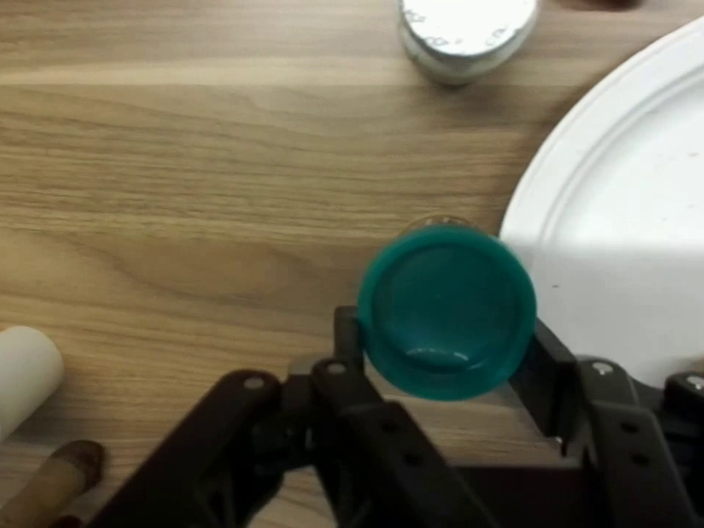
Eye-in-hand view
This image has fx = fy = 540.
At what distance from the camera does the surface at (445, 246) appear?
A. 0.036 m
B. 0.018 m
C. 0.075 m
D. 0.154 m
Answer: D
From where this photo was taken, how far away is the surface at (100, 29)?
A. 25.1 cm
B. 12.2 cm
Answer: A
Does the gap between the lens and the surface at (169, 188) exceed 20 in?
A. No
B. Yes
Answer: A
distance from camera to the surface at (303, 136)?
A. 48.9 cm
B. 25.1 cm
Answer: B
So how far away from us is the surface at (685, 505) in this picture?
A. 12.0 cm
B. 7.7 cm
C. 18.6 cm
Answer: B
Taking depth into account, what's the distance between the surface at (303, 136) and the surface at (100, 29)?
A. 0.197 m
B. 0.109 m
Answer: B
